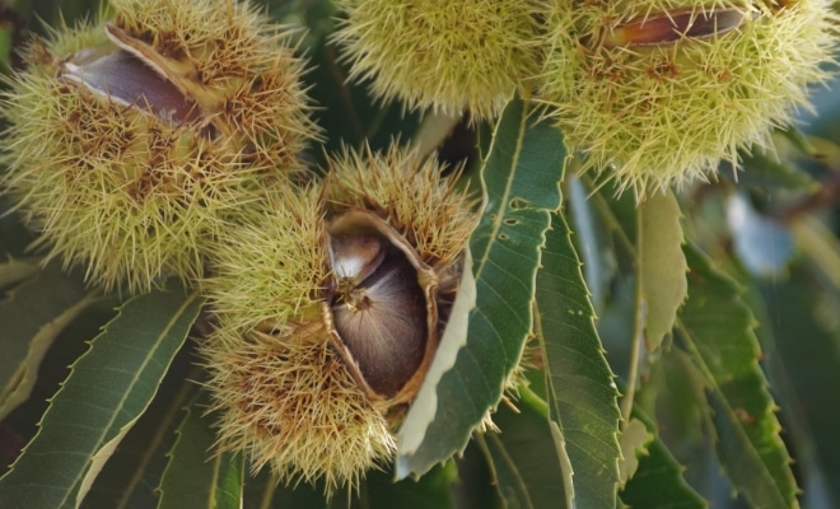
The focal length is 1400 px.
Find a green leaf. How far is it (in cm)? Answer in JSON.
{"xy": [495, 285], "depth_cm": 27.7}
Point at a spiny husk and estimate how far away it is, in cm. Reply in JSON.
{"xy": [295, 325], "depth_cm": 29.2}
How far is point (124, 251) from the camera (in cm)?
31.3
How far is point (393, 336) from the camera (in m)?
0.290
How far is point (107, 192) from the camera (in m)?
0.305
